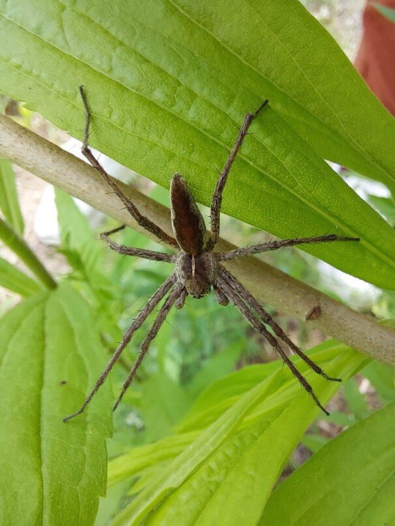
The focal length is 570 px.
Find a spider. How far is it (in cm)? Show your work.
Location: (197, 265)
Opposite edges: (81, 86), (326, 412)
Apparent size = √((326 − 81)² + (412 − 86)²) = 408 px
True size ≈ 4.3 cm
Distance = focal length × true size ÷ apparent size = 570 × 4.3 ÷ 408 = 6.0 cm
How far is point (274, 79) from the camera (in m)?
0.04
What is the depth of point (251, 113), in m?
0.04
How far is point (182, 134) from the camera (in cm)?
4.4
